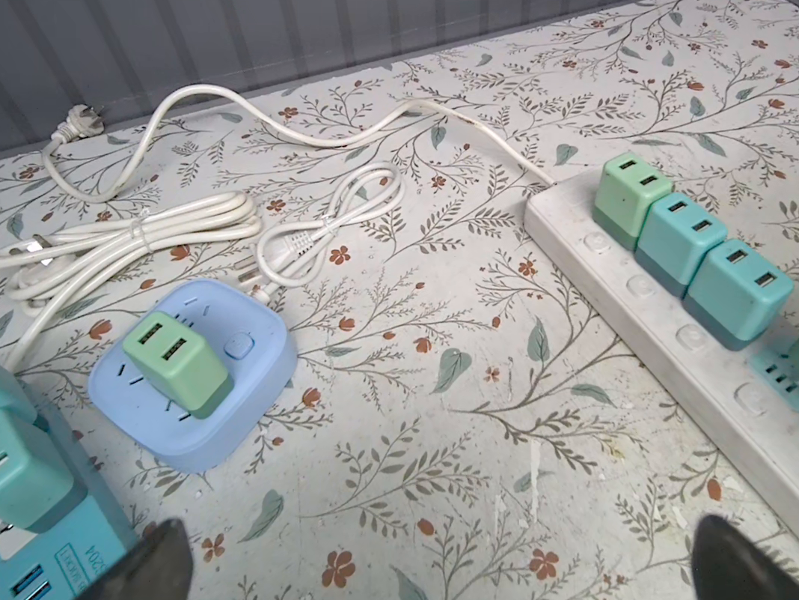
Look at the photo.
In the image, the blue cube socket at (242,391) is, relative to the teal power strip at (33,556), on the right.
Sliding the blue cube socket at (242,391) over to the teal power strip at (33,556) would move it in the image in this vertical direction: down.
